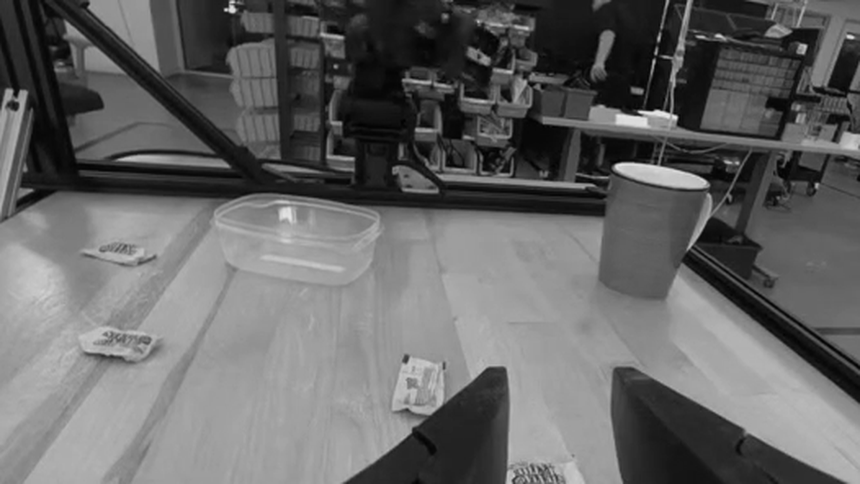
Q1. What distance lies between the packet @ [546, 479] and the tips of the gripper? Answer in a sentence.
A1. I estimate 0.207 m.

